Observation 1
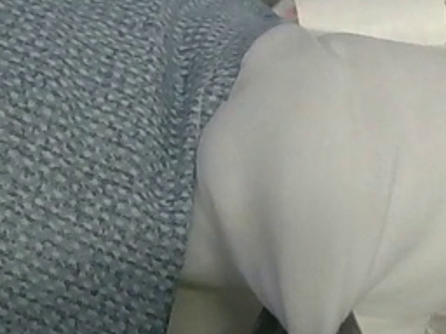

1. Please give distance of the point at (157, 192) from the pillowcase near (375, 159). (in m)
0.049
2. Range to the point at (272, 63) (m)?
0.156
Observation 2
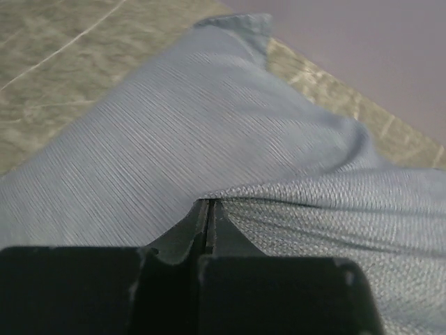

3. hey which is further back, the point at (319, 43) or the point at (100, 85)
point at (319, 43)
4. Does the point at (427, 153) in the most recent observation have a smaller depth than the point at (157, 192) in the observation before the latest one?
Nope
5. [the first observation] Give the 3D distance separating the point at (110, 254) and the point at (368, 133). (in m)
0.061
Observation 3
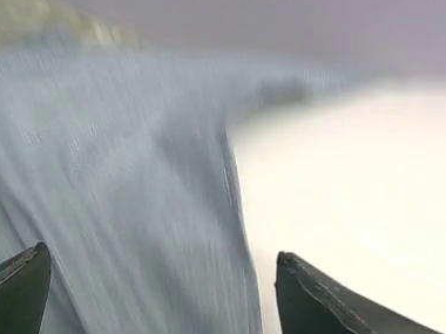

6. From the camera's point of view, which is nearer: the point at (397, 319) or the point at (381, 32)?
point at (397, 319)
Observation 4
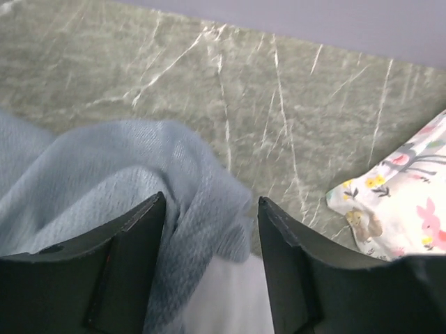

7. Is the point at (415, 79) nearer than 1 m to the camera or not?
Yep
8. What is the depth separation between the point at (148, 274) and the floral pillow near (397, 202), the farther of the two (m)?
0.261
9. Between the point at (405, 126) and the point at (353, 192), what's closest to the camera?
point at (353, 192)
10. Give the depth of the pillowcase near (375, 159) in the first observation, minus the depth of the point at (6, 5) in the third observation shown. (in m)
-0.399
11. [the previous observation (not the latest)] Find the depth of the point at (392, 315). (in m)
0.093
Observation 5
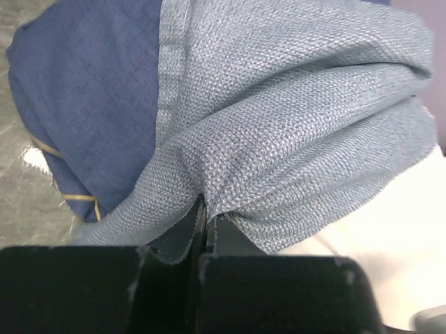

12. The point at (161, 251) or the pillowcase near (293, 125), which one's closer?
point at (161, 251)
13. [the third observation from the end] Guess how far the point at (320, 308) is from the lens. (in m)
0.102
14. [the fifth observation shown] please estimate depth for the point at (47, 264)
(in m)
0.033
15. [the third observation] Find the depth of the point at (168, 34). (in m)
0.655
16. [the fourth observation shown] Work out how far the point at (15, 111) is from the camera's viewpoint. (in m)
0.363
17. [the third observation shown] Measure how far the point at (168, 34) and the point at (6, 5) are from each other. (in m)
0.215
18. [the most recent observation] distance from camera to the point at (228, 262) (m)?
0.033
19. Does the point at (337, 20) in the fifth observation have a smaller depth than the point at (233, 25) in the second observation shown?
Yep
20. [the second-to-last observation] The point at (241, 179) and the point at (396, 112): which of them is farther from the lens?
point at (396, 112)
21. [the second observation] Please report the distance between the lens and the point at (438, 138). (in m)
0.554
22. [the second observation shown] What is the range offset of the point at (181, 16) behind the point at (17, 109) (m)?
0.076
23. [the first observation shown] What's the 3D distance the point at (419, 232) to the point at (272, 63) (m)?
0.050
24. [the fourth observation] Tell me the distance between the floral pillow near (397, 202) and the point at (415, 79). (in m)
0.289
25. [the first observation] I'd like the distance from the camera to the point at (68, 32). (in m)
0.165
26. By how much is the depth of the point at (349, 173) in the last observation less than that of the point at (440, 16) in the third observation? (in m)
0.533
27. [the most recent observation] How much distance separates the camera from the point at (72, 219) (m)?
0.312
